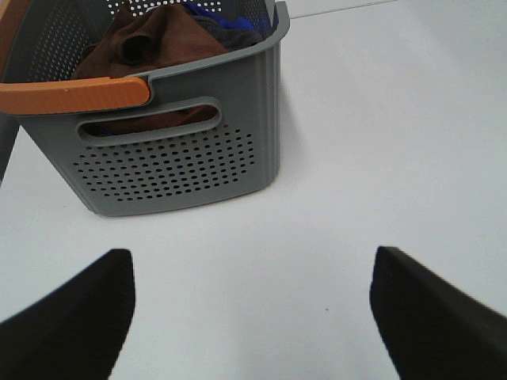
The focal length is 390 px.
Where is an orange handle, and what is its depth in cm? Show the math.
Pixel: (71, 93)
Endpoints: (74, 80), (75, 113)
Size in the image = sqrt((75 - 74)^2 + (113 - 80)^2) = 33 px
True size ≈ 2.5 cm
Depth = focal length * true size / size in the image = 390 * 2.5 / 33 = 29.5 cm
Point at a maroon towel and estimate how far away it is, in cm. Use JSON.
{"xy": [154, 39], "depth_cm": 44.0}
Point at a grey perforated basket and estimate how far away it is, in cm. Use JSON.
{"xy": [174, 161], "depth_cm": 37.7}
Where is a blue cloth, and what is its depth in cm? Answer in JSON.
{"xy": [226, 24], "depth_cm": 58.5}
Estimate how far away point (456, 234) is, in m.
0.399
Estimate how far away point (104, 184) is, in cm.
39.3
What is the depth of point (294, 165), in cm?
47.7
